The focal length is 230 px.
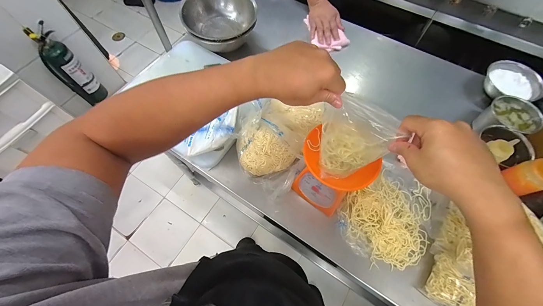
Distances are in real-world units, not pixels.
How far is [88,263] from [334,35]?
3.003ft

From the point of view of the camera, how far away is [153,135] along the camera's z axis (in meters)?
0.284

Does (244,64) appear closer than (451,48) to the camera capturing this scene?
Yes

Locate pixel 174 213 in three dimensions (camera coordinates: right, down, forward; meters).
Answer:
(-0.608, 0.376, 1.432)

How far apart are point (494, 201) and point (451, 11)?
1.627 metres

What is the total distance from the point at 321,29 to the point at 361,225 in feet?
2.258

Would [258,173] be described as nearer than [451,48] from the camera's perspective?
Yes

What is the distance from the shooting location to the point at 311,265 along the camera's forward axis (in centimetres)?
128.4

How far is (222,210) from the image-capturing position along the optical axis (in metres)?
1.417

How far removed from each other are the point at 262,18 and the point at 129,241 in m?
1.392

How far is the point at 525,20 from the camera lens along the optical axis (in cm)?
117.8

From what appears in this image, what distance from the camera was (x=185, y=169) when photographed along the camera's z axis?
124.3cm

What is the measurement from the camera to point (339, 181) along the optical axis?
0.452m

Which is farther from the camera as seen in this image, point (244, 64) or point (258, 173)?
point (258, 173)

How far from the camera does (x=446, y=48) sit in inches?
59.38

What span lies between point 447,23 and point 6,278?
198.1 centimetres

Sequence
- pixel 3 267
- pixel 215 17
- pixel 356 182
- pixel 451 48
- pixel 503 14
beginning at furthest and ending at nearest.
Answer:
pixel 451 48 → pixel 503 14 → pixel 215 17 → pixel 356 182 → pixel 3 267

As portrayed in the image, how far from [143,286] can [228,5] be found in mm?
862

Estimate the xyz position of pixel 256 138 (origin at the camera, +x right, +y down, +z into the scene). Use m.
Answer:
(-0.039, -0.036, 0.585)

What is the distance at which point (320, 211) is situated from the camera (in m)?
0.584

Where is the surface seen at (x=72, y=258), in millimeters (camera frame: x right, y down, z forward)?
(-171, 90, 197)

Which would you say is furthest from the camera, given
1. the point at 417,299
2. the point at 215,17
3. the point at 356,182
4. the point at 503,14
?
the point at 503,14

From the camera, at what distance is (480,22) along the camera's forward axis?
1.293m
